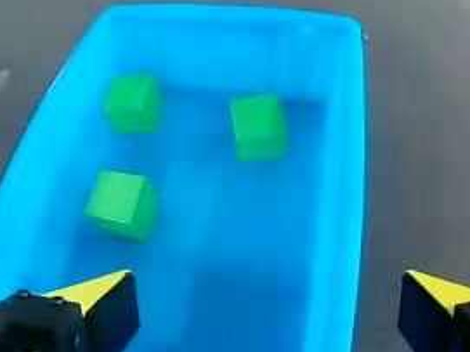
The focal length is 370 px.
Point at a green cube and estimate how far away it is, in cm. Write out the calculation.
Position in the image: (261, 130)
Opposite edges: (255, 95), (265, 158)
Span in the image = √((265 − 255)² + (158 − 95)²) = 64 px
Actual span ≈ 3.9 cm
Distance from the camera = focal length × actual span / span in the image = 370 × 3.9 / 64 = 22.5 cm
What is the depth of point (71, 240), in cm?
19.7
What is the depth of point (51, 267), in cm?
17.9
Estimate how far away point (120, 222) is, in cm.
18.3
